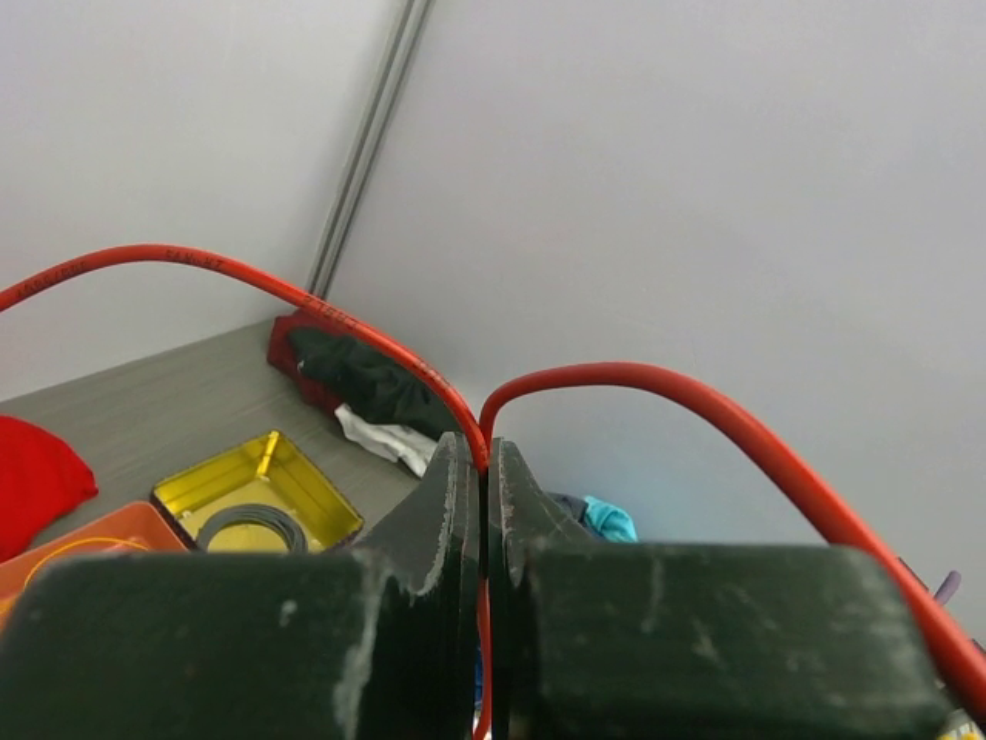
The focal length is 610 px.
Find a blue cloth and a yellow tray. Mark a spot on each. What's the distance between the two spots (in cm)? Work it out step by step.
Blue cloth: at (607, 520), depth ≈ 73.9 cm
Yellow tray: at (265, 470), depth ≈ 76.9 cm
Difference in the image plane ≈ 43.4 cm
Depth difference = 76.9 − 73.9 = 3.0 cm
Distance = √(difference in the image plane² + depth difference²) = √(43.4² + 3.0²) = 43.5 cm
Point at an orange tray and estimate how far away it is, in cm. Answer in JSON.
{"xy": [134, 528], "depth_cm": 60.7}
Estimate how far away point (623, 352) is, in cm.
78.3
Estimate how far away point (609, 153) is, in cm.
71.0
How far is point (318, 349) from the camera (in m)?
0.841
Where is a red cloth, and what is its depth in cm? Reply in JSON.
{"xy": [46, 478], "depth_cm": 60.1}
